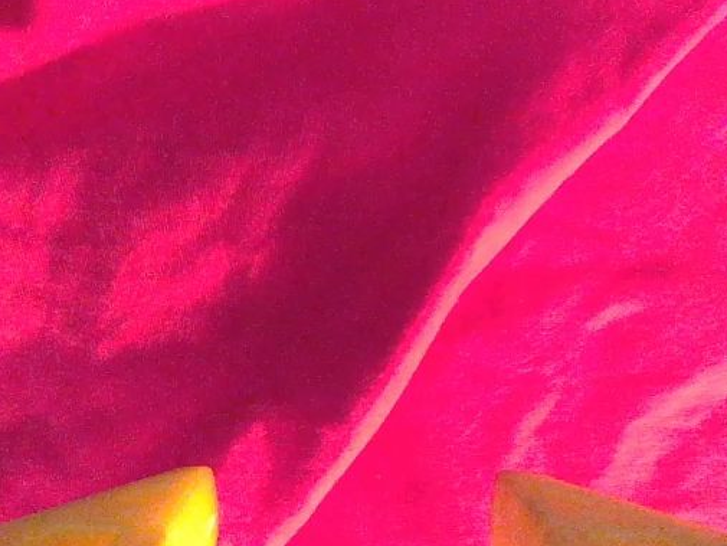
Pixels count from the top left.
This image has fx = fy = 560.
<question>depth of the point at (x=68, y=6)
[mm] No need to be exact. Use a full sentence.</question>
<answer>The depth of the point at (x=68, y=6) is 121 mm.</answer>
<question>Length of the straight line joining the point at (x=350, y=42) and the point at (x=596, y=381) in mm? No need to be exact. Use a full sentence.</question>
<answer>Measured point to point, the point at (x=350, y=42) and the point at (x=596, y=381) are 94 mm apart.</answer>
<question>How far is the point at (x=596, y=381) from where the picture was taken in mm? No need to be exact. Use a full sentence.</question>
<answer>The estimated depth of the point at (x=596, y=381) from the camera is 131 mm.</answer>
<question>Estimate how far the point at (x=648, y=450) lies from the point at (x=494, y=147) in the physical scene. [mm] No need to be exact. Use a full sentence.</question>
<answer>The actual distance between the point at (x=494, y=147) and the point at (x=648, y=450) is close to 82 mm.</answer>
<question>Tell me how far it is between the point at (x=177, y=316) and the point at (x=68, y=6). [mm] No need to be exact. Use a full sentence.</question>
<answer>The segment joining the point at (x=177, y=316) and the point at (x=68, y=6) has a length of 71 mm.</answer>
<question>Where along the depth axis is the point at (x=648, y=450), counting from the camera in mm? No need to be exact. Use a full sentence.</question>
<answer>The camera is separated from the point at (x=648, y=450) by 135 mm.</answer>
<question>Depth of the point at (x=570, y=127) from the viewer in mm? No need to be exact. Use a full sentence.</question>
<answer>Judging by eye, the point at (x=570, y=127) is 117 mm from the camera.</answer>
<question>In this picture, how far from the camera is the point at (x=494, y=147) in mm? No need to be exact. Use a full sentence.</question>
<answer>Along the camera's viewing axis, the point at (x=494, y=147) is 119 mm out.</answer>
